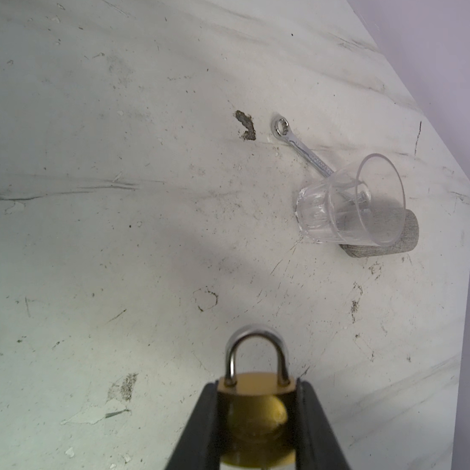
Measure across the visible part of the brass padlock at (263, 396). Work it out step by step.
Physical span ≈ 2.3 cm
Endpoints: (218, 396), (294, 396)
Span in pixels = 294 - 218 = 76 px
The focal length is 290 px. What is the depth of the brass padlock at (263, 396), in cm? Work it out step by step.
Depth = focal length · physical span / span in pixels = 290 · 2.3 / 76 = 8.8 cm
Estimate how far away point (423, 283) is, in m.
0.493
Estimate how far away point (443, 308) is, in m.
0.527
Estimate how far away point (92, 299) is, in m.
0.209
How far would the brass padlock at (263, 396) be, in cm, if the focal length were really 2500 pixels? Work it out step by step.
Depth = focal length · physical span / span in pixels = 2500 · 2.3 / 76 = 75.7 cm
